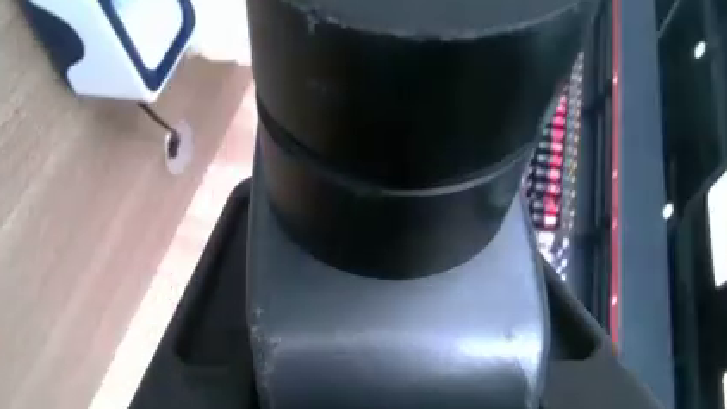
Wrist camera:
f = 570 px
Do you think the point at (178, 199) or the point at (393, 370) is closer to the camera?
the point at (393, 370)
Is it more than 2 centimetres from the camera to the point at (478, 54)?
yep
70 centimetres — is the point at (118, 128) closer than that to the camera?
yep
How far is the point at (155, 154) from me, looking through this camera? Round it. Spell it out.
fifty-three centimetres
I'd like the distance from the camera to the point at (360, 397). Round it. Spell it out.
seven centimetres
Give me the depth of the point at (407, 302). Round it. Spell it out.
seven centimetres
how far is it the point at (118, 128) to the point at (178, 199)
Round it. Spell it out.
fifteen centimetres
